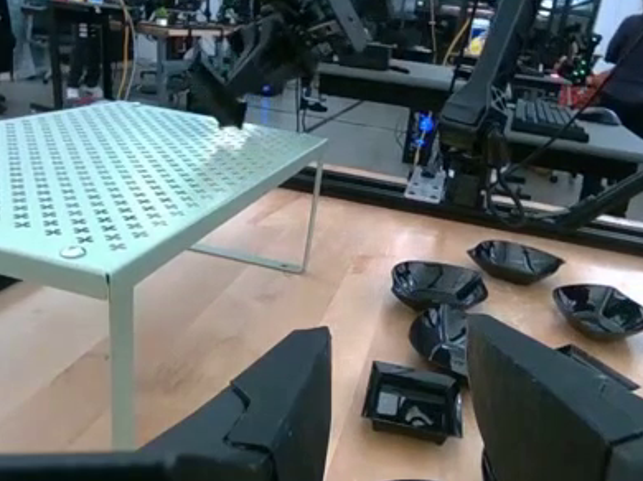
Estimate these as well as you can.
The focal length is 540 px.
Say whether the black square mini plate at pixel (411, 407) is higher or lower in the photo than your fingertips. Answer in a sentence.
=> The black square mini plate at pixel (411, 407) is lower in the photo.
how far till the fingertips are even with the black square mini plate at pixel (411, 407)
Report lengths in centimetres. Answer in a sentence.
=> Ignoring sideways offset, the black square mini plate at pixel (411, 407) is ahead of the fingertips along the approach axis by 18.7 centimetres.
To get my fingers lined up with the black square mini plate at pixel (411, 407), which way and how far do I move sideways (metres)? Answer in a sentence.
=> The TCP must translate sideways to align with the black square mini plate at pixel (411, 407), by 0.032 metres right.
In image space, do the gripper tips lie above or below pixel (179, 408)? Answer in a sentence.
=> In the image, the gripper tips are above pixel (179, 408).
